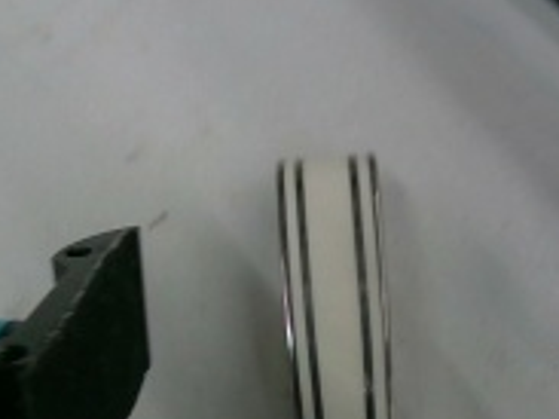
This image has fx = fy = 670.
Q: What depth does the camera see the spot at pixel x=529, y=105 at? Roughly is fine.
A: 0.13 meters
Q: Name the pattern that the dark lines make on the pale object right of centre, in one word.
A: Stripes
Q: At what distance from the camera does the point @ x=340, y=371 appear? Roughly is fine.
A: 0.11 meters
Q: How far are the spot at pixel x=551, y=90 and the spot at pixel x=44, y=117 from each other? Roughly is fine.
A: 0.10 meters
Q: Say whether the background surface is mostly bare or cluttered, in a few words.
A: Mostly bare
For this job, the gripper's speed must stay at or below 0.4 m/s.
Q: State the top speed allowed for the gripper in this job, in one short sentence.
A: The top speed allowed is 0.4 m/s.
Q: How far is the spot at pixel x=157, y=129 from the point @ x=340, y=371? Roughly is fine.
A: 0.06 meters
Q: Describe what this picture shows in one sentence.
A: A narrow off-white object with dark, shiny lines along its length sits on a pale surface, with a dark gripper finger at the lower left.
